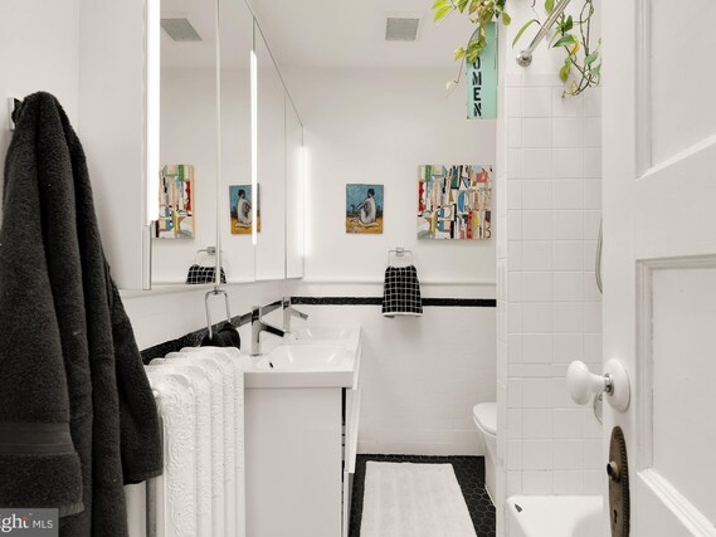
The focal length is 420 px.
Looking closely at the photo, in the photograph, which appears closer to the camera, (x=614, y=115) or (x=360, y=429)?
(x=614, y=115)

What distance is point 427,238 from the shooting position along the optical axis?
9.45ft

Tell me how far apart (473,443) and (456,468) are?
0.25 meters

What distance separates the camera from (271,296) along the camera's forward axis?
2.62m

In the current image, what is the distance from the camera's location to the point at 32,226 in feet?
2.24

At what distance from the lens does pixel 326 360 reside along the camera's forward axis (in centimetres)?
207

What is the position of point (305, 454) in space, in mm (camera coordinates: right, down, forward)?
(-177, 629, 1442)

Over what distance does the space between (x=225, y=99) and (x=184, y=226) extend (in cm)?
52

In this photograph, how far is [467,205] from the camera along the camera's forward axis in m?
2.84

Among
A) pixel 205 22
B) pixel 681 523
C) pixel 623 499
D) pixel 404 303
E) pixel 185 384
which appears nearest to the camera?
pixel 681 523

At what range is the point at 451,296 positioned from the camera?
2870 mm

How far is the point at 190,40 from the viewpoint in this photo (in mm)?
1233

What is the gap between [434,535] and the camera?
6.44 feet

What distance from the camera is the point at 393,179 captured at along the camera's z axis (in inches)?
115

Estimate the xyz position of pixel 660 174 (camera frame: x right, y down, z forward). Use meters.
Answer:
(0.35, -0.11, 0.48)

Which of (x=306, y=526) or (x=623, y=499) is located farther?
(x=306, y=526)

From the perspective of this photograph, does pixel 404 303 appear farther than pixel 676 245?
Yes

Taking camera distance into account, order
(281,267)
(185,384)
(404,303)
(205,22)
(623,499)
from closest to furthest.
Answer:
1. (623,499)
2. (185,384)
3. (205,22)
4. (281,267)
5. (404,303)

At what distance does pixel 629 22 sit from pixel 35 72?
1.00 m

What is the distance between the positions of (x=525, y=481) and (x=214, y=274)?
130 centimetres

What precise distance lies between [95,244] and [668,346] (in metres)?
0.89

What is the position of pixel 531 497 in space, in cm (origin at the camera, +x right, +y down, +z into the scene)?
(62, 81, 148)

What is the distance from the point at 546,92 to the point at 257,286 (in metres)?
1.64
